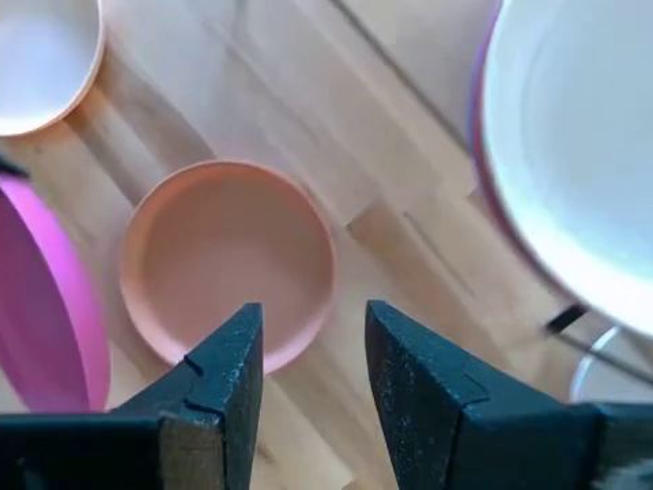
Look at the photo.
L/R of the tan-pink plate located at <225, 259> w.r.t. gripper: left
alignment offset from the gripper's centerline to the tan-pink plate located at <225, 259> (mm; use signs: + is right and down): [-53, 92]
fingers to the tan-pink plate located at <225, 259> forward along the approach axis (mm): 265
